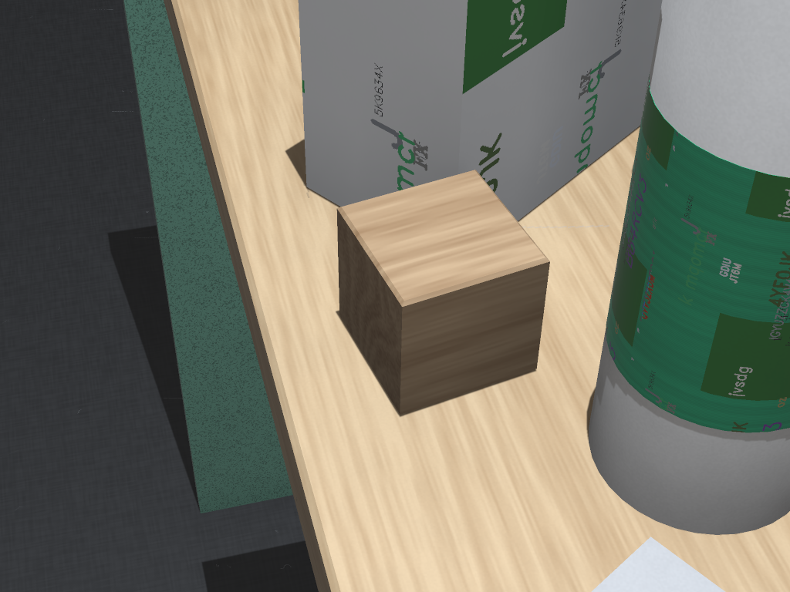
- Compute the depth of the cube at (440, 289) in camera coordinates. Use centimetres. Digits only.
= 33.5
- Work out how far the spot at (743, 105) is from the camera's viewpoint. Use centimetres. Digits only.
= 24.9
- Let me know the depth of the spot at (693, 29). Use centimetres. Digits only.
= 25.0
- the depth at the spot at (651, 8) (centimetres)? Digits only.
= 42.4
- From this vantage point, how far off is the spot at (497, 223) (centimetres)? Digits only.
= 35.5
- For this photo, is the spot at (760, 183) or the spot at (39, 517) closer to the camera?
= spot at (760, 183)
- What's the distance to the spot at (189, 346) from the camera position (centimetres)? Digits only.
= 100.2
